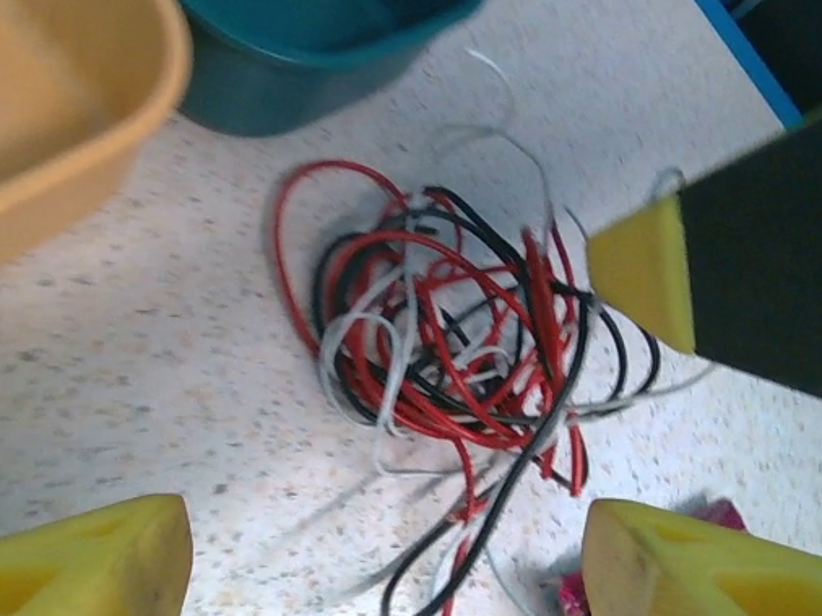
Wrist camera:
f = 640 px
Relative to my fingers, the orange tray near (25, 44) is on my left.
The lateral shift required before the jaws line up with the dark teal tray near (309, 7) is 4.0 centimetres to the left.
Looking through the wrist camera, the vertical separation between the gripper's forward line and the orange tray near (25, 44) is 5.1 centimetres up.
